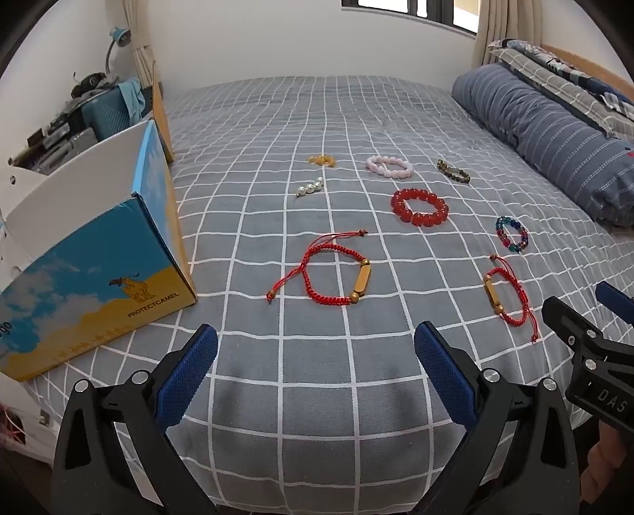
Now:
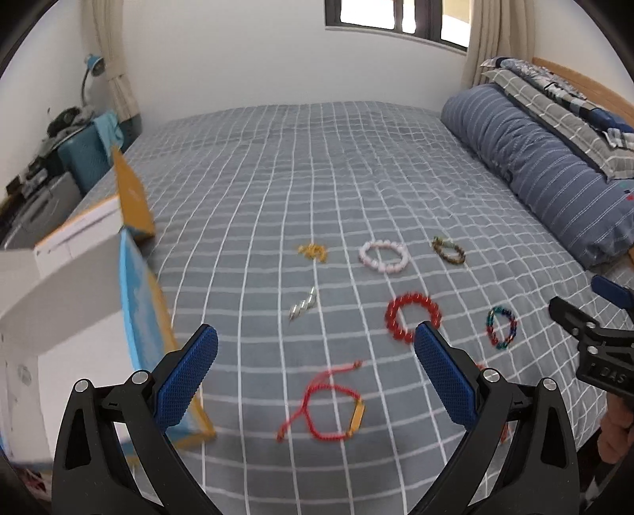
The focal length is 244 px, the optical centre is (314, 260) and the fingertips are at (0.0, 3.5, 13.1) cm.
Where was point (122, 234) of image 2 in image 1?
[150, 121]
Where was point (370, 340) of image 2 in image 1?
[376, 217]
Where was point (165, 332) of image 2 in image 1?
[171, 215]
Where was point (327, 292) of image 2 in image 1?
[334, 182]
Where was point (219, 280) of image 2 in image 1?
[231, 178]
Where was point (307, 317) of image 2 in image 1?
[314, 197]
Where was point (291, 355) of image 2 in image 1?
[294, 223]
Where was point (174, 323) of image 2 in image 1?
[181, 208]
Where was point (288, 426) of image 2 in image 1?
[281, 284]
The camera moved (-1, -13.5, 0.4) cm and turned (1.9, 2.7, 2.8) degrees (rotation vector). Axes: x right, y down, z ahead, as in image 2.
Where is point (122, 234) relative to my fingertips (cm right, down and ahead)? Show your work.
Same point in image 1: (150, 121)
Lens distortion: too large to triangulate
Depth ≈ 22.0 cm
Right of the camera ≈ -22.6 cm
Down from the camera ≈ -3.0 cm
Offset = (right, down, depth) − fingertips = (-22.6, -3.0, 22.0) − (0.0, 3.5, 13.1) = (-22.6, -6.5, 8.9) cm
Between the fingers? no
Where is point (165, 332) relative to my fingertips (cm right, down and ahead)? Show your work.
Same point in image 1: (171, 215)
Lens distortion: too large to triangulate
Depth ≈ 23.8 cm
Right of the camera ≈ -17.5 cm
Down from the camera ≈ 8.5 cm
Offset = (right, down, depth) − fingertips = (-17.5, 8.5, 23.8) − (0.0, 3.5, 13.1) = (-17.5, 5.0, 10.7) cm
Between the fingers? no
